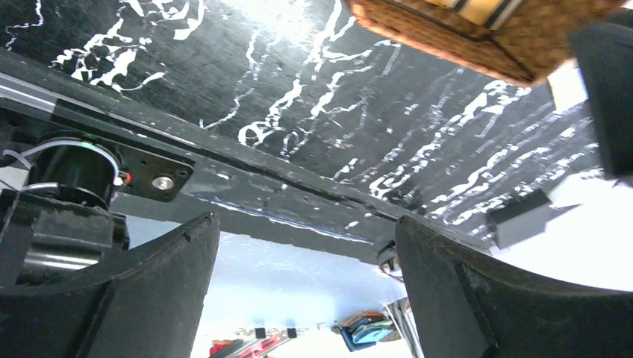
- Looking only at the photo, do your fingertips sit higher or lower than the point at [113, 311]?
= Higher
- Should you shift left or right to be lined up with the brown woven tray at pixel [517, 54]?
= right
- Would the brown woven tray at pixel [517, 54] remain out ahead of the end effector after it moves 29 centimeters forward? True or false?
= False
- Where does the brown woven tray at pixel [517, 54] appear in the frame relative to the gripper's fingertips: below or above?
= Above
